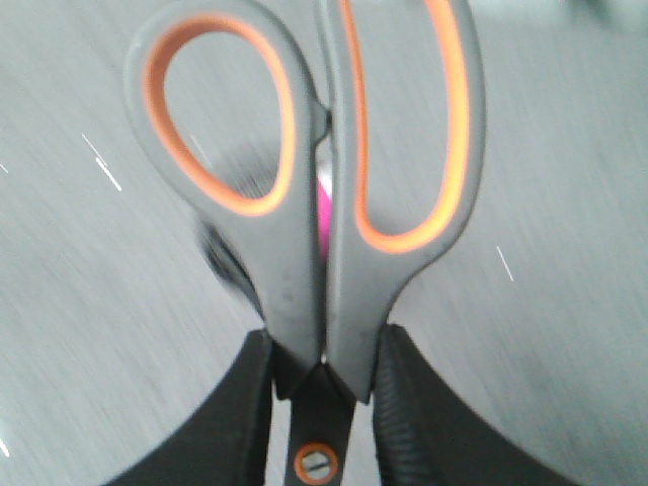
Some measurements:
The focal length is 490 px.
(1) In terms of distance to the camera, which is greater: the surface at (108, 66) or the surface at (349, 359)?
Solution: The surface at (108, 66).
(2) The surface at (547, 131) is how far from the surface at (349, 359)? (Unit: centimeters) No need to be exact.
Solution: 36 cm.
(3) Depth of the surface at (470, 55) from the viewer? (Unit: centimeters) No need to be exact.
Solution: 11 cm.
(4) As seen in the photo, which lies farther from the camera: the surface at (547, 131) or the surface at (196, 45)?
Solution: The surface at (196, 45).
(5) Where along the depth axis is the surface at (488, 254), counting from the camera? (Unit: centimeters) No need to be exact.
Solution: 36 cm.
